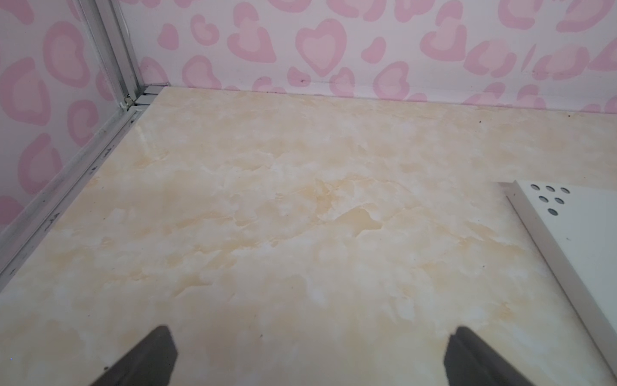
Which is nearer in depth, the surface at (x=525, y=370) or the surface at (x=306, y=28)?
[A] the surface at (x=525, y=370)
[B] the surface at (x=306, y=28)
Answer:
A
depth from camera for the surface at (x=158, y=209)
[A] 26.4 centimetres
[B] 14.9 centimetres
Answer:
A
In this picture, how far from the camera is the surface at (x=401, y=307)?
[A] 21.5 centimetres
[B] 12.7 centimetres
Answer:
A
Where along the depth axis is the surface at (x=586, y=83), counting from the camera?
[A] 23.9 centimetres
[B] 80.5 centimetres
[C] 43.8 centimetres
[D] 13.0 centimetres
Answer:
C
